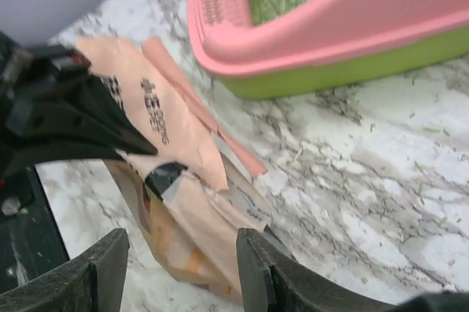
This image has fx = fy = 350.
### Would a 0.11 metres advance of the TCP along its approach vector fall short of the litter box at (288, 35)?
Yep.

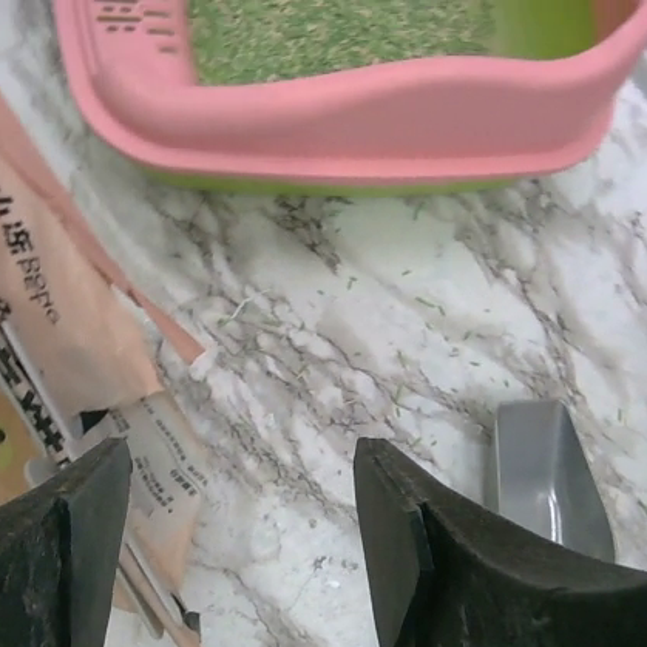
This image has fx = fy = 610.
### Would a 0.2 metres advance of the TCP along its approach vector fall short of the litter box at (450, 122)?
Yep.

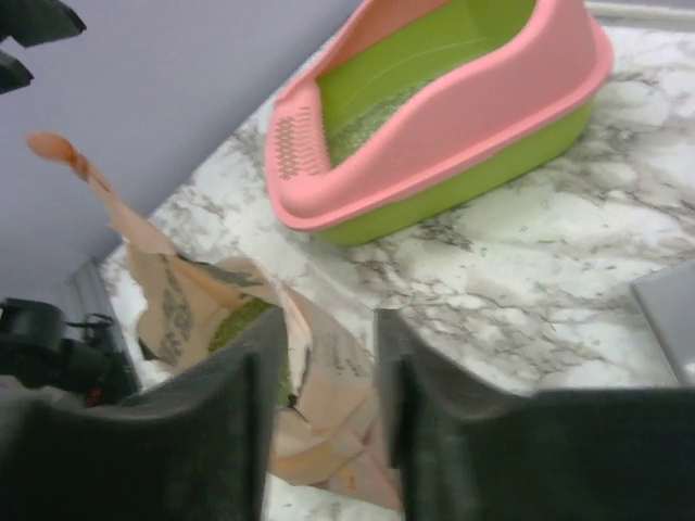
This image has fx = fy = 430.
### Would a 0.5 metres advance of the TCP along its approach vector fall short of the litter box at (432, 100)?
Nope.

